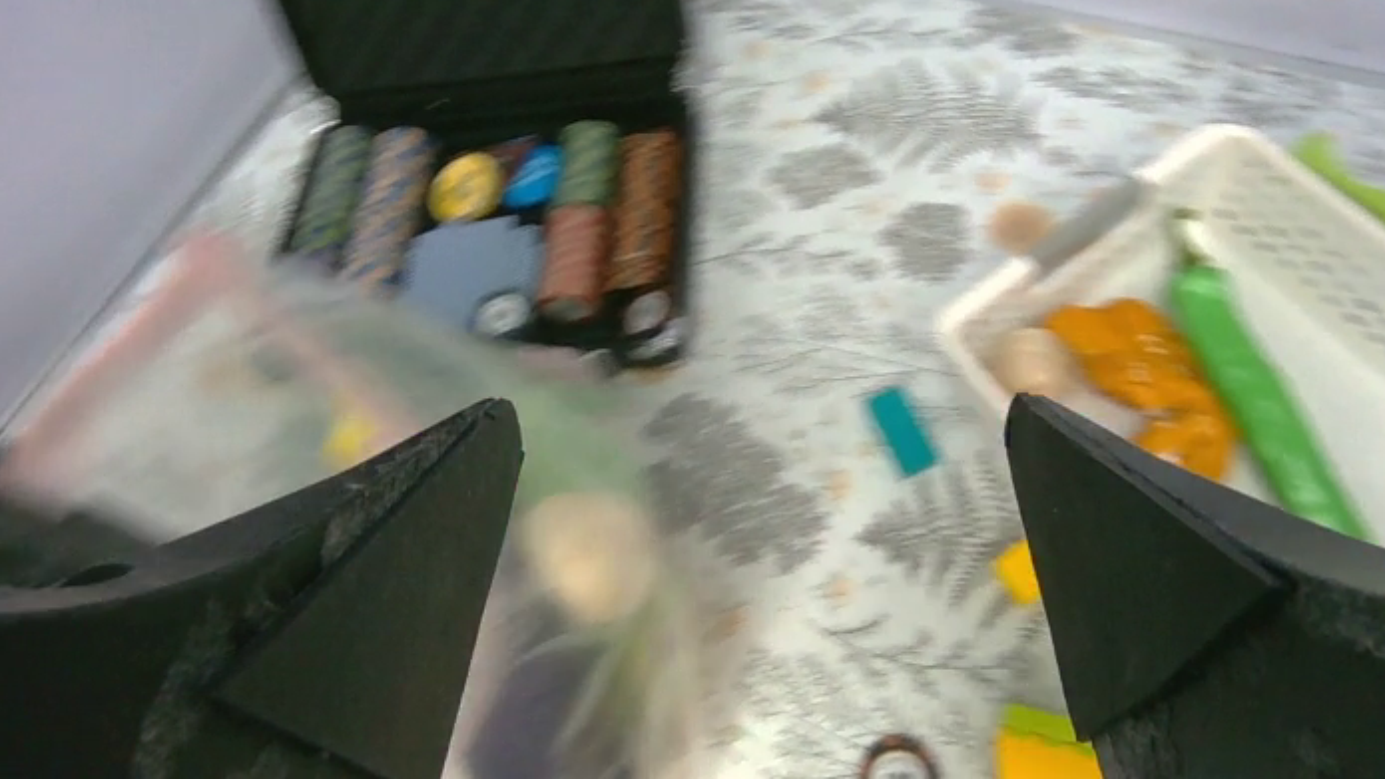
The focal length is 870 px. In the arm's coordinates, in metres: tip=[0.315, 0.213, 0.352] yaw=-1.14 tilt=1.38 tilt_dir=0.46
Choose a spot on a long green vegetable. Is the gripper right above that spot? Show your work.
Long green vegetable: pixel (1252, 391)
Where the gripper would land: (881, 658)
Gap right in the image: about 0.199 m
Gap up in the image: about 0.118 m
Image right, in the arm's axes = (cos(yaw), sin(yaw)) = (cos(-1.14), sin(-1.14)) = (0.418, -0.909)
Image up, in the arm's axes = (-sin(yaw), cos(yaw)) = (0.909, 0.418)
Move = gap right * image right + gap up * image up = 0.199 * (0.418, -0.909) + 0.118 * (0.909, 0.418) = (0.190, -0.132) m
New position = tip + move = (0.315, 0.213) + (0.190, -0.132) = (0.505, 0.081) m
Length of the move = sqrt(0.190^2 + (-0.132)^2) = 0.231 m
Lined up (within 0.02 m)? 0.231 >= 0.02, so no
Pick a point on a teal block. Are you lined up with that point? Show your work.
Teal block: pixel (899, 431)
Where the gripper would land: (881, 658)
Gap right in the image: about 0.019 m
Gap up in the image: about 0.120 m
Image right, in the arm's axes = (cos(yaw), sin(yaw)) = (cos(-1.14), sin(-1.14)) = (0.418, -0.909)
Image up, in the arm's axes = (-sin(yaw), cos(yaw)) = (0.909, 0.418)
Move = gap right * image right + gap up * image up = 0.019 * (0.418, -0.909) + 0.120 * (0.909, 0.418) = (0.117, 0.033) m
New position = tip + move = (0.315, 0.213) + (0.117, 0.033) = (0.432, 0.246) m
Length of the move = sqrt(0.117^2 + 0.033^2) = 0.122 m
Lined up (within 0.02 m)? 0.122 >= 0.02, so no
